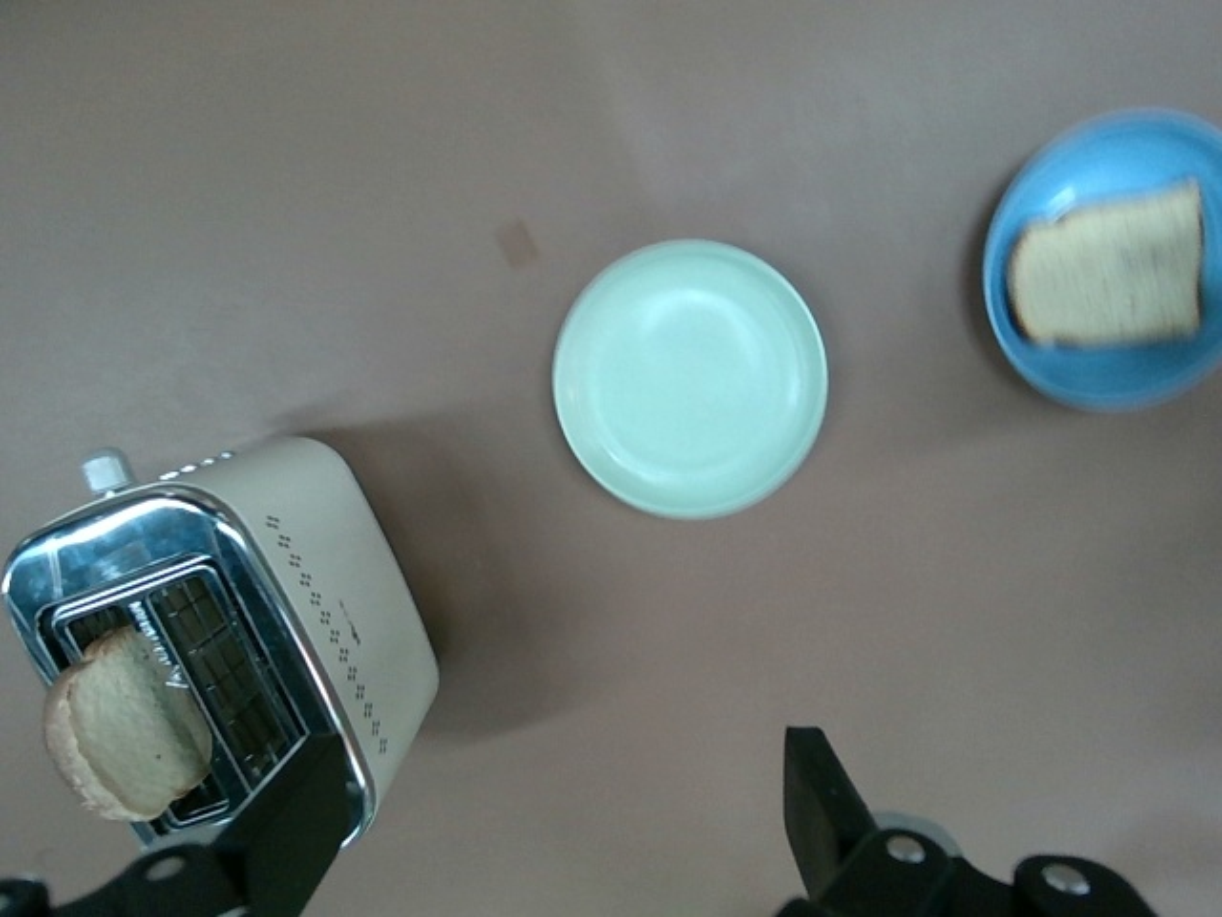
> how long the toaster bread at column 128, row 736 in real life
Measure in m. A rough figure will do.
0.10 m
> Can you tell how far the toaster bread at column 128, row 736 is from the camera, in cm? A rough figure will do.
41 cm
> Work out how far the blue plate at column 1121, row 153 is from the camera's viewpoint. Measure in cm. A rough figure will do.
52 cm
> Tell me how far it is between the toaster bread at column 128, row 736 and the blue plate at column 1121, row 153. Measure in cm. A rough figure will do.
74 cm
